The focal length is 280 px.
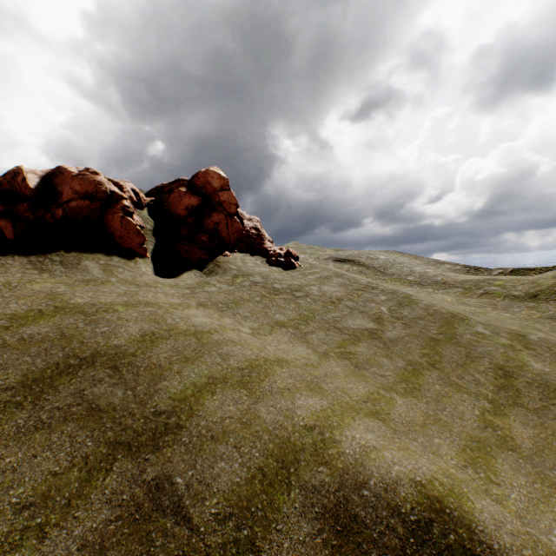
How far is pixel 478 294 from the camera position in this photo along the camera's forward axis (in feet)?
102

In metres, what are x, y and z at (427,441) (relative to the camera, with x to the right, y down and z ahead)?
(4.72, 5.15, 8.75)

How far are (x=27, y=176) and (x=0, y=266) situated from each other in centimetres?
706

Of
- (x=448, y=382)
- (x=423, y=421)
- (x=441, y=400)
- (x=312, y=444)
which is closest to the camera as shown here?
(x=312, y=444)

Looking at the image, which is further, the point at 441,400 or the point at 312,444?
the point at 441,400

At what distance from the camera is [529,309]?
25.0m

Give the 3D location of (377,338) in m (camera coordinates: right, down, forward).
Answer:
(5.55, 3.37, 15.52)

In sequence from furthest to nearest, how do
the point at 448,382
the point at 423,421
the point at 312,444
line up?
the point at 448,382 → the point at 423,421 → the point at 312,444

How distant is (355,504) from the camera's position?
20.5 feet

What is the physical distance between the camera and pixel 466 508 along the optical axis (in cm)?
626

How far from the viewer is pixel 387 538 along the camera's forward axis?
573 cm

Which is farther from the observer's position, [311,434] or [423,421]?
[423,421]

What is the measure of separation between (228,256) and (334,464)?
19.6 m

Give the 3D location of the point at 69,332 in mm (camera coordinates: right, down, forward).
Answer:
(-7580, 1970, 10086)

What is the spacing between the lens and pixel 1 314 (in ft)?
33.6

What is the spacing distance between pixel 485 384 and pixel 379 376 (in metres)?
4.87

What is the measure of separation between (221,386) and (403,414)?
6.49 m

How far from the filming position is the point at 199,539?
5.58 meters

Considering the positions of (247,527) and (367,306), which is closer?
(247,527)

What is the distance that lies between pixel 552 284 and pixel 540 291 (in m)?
1.50

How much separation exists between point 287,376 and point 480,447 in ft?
21.8

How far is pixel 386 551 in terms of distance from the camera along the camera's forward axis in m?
5.57

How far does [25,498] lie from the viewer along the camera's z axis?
6066mm
